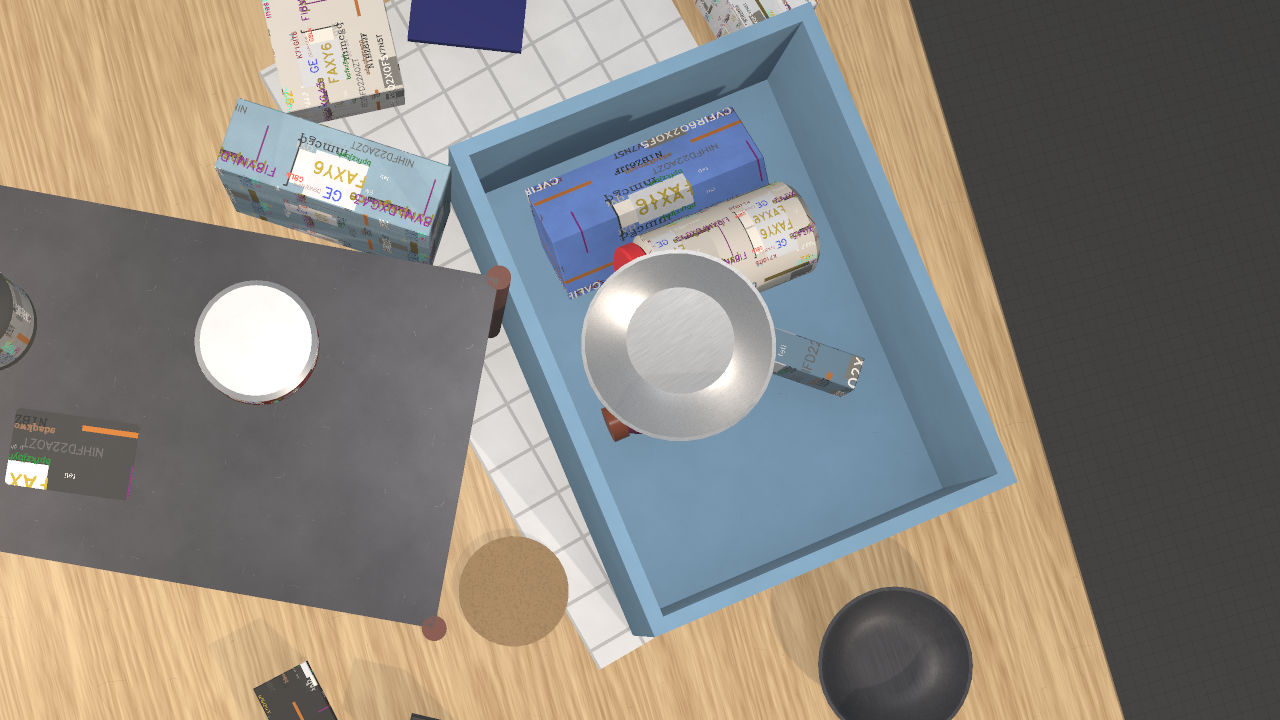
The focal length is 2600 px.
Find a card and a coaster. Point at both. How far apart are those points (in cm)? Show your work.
Card: pixel (72, 454), depth ≈ 181.4 cm
Coaster: pixel (513, 591), depth ≈ 214.5 cm
Difference in the image plane ≈ 31.8 cm
Depth difference = 214.5 - 181.4 = 33.1 cm
Straight-line distance = √(difference in the image plane² + depth difference²) = √(31.8² + 33.1²) = 45.9 cm
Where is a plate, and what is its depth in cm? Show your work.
Pixel: (678, 345)
Edge pixels: (581, 345), (775, 345)
Size in pixels = 775 - 581 = 194 px
Actual size ≈ 15.1 cm
Distance from the camera = focal length × actual size / size in pixels = 2600 × 15.1 / 194 = 202.4 cm
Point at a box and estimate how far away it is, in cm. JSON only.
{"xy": [334, 184], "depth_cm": 195.5}
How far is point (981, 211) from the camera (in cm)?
297.7
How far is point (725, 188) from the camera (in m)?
2.109
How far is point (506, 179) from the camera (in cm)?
215.1
